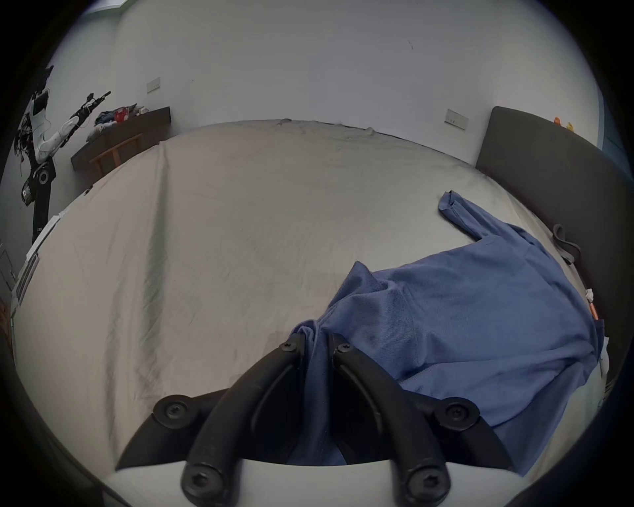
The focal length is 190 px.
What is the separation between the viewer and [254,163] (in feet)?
1.109

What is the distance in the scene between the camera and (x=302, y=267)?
0.158 metres

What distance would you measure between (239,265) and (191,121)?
1.506m

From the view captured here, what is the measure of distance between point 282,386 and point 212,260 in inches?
5.15

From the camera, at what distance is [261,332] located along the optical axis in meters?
0.116

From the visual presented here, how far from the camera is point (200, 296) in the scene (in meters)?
0.129

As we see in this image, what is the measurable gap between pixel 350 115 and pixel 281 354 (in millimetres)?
1208

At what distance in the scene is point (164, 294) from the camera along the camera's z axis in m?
0.123

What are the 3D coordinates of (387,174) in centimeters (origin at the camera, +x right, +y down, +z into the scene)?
(14.8, -16.9, 35.5)

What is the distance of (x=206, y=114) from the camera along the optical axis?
903 millimetres

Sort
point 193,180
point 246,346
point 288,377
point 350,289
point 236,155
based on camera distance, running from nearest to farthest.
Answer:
point 288,377
point 246,346
point 350,289
point 193,180
point 236,155

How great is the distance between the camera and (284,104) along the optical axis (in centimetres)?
87.8

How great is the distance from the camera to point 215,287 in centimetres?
13.6

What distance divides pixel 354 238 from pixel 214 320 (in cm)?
15.0

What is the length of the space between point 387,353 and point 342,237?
0.394ft

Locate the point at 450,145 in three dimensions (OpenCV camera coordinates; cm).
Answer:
(87.2, -71.4, 88.8)

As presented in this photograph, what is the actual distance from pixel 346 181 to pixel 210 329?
0.287 meters

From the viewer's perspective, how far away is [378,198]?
26.5 centimetres

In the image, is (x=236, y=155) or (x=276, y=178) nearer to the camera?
(x=276, y=178)

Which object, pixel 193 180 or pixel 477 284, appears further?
pixel 193 180

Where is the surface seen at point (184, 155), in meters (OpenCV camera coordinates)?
(-0.386, -0.287, 0.406)

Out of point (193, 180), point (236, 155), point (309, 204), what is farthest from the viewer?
point (236, 155)

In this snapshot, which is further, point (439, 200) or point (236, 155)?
point (236, 155)
